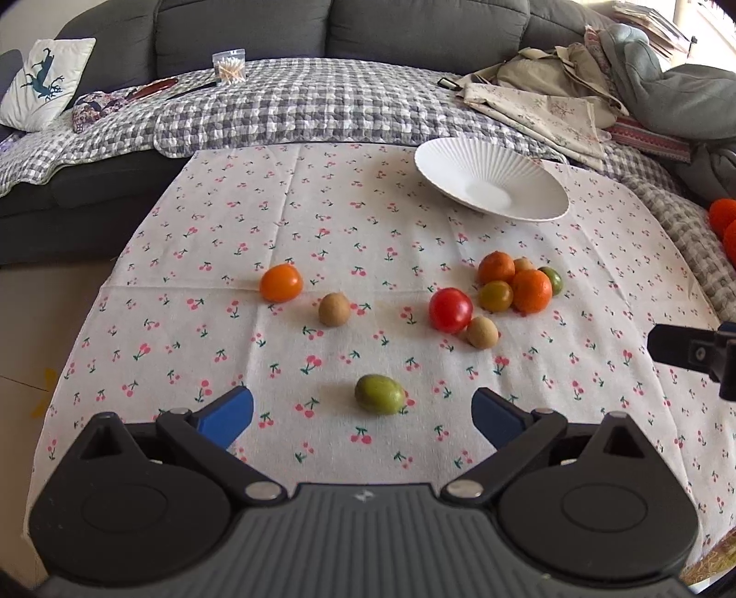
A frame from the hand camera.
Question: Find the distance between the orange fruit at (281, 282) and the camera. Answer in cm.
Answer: 28.2

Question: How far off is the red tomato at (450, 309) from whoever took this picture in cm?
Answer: 26.6

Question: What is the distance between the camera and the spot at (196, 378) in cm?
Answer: 24.2

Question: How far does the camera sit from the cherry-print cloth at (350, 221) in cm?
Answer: 37.4

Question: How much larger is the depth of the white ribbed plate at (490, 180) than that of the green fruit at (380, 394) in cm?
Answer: 22.0

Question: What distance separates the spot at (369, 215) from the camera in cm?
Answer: 38.1

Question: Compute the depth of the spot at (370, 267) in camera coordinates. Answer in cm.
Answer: 32.9

